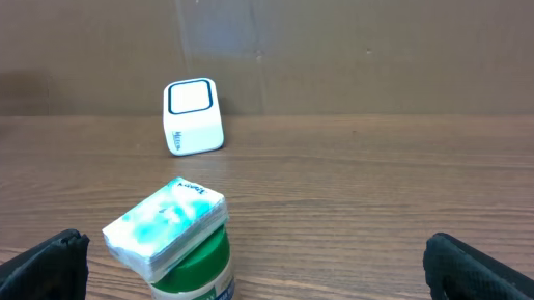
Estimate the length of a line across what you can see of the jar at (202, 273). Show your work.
Actual span ≈ 5.7 cm
Opposite edges: (155, 282), (231, 269)
Span in pixels = √((231 - 155)² + (282 - 269)²) = 77 px
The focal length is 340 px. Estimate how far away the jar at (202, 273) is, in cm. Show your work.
Distance from the camera = focal length × actual span / span in pixels = 340 × 5.7 / 77 = 25.2 cm
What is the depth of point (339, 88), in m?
0.603
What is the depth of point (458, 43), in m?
0.524
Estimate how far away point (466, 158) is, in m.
0.450
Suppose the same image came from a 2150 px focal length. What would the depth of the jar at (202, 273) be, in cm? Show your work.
Distance from the camera = focal length × actual span / span in pixels = 2150 × 5.7 / 77 = 159.2 cm
